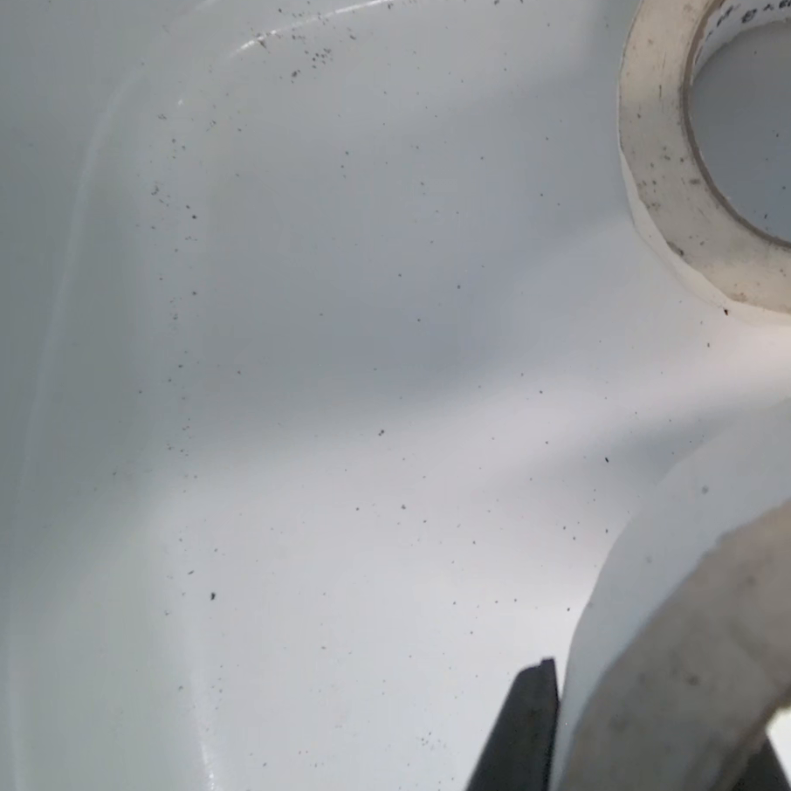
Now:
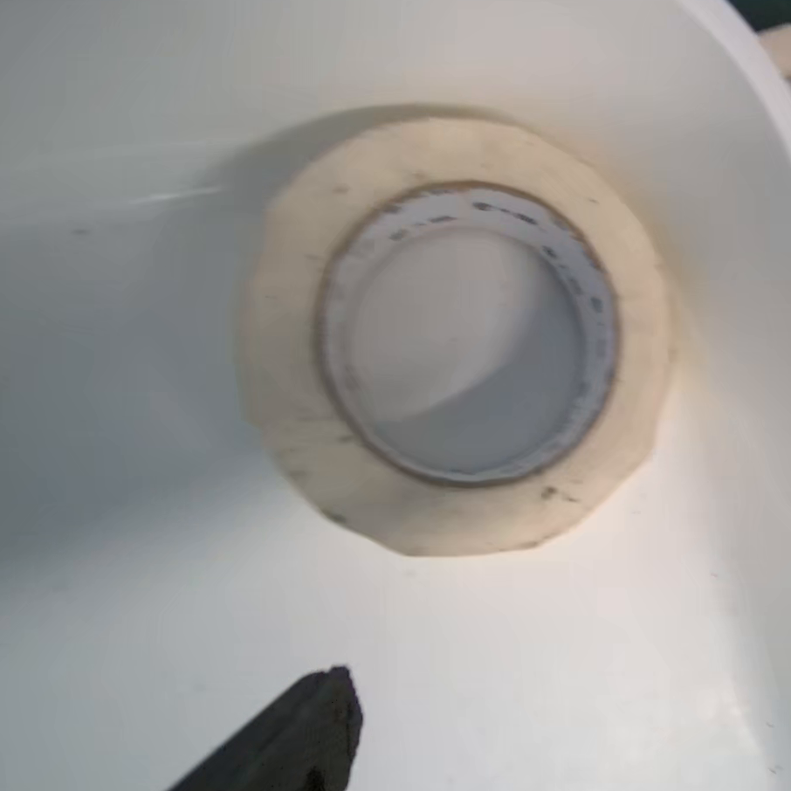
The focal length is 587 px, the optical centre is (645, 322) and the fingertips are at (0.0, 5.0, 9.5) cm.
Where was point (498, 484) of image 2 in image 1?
out of view
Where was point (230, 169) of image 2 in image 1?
out of view
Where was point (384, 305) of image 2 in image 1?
[719, 91]
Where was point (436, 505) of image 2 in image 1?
[764, 259]
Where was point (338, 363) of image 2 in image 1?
[693, 118]
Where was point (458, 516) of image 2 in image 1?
[782, 274]
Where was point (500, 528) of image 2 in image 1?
out of view
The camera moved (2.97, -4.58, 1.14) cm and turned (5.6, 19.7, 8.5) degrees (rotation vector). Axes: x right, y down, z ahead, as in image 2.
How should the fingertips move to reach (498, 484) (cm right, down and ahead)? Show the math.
In image 1: out of view, so can't triangulate
Depth: about 16.0 cm
Right of the camera: about -4.0 cm
Down from the camera: about 4.1 cm
From the fingertips = (right, down, depth) - fingertips = (-4.0, 4.1, 16.0) - (0.0, 5.0, 9.5) = (-4.0, -0.9, 6.5) cm
Between the fingers? no
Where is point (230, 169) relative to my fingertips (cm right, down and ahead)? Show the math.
In image 1: out of view, so can't triangulate
Depth: about 16.3 cm
Right of the camera: about -11.6 cm
Down from the camera: about -4.0 cm
From the fingertips = (right, down, depth) - fingertips = (-11.6, -4.0, 16.3) - (0.0, 5.0, 9.5) = (-11.6, -9.0, 6.8) cm
Between the fingers? no
